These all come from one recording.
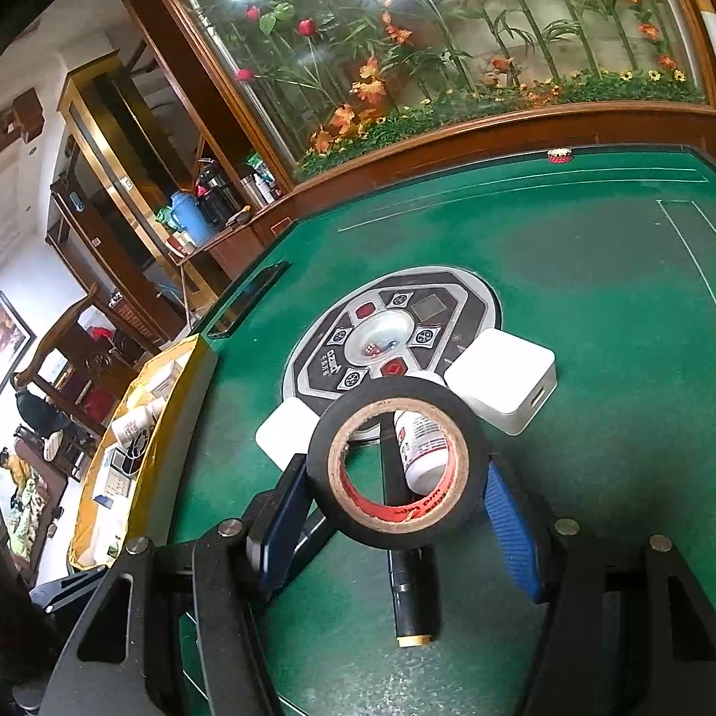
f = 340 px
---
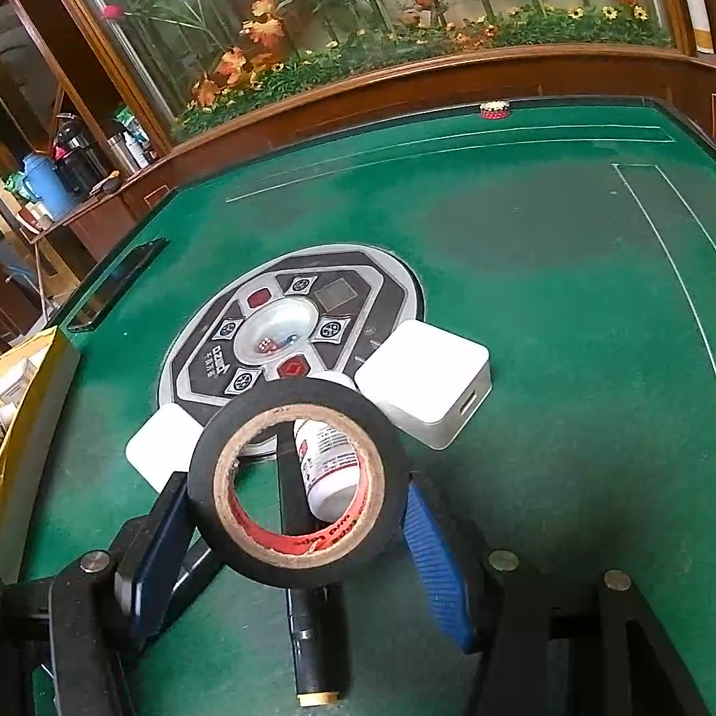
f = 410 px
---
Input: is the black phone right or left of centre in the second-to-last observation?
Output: left
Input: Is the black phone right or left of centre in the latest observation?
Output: left
